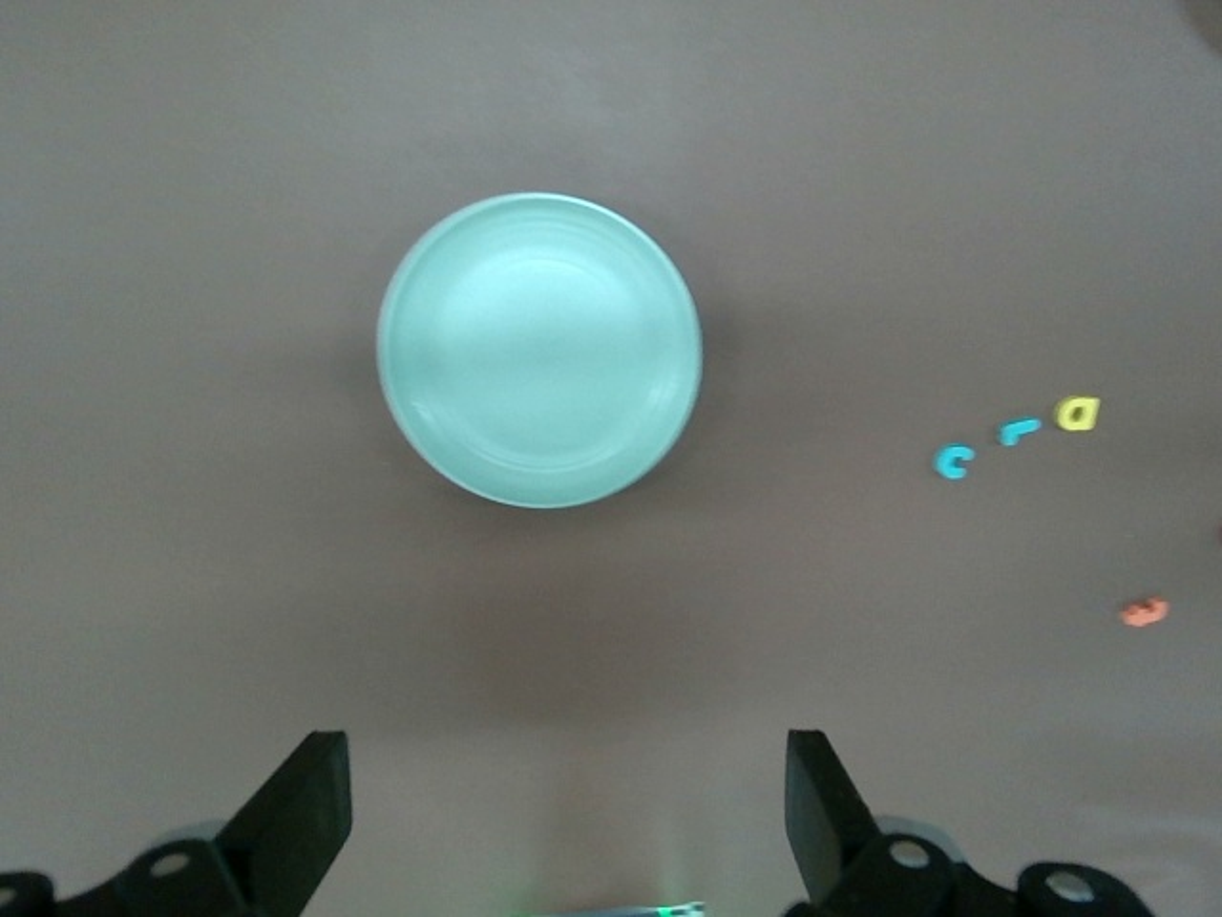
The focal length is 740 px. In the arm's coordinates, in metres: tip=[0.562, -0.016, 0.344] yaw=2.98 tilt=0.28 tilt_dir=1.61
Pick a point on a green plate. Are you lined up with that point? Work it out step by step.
Green plate: at (539, 350)
Spot straight below the gripper: (569, 375)
Error right in the picture ≈ -0.019 m
Error up in the picture ≈ 0.016 m
Picture right, in the arm's axes = (cos(yaw), sin(yaw)) = (cos(2.98), sin(2.98)) = (-0.987, 0.161)
Picture up, in the arm's axes = (-sin(yaw), cos(yaw)) = (-0.161, -0.987)
Move = error right · picture right + error up · picture up = -0.019 · (-0.987, 0.161) + 0.016 · (-0.161, -0.987) = (0.016, -0.019) m
New position = tip + move = (0.562, -0.016) + (0.016, -0.019) = (0.578, -0.035) m
Distance to move = √(0.016² + (-0.019)²) = 0.025 m
Lined up (within 0.02 m)? 0.025 ≥ 0.02, so no
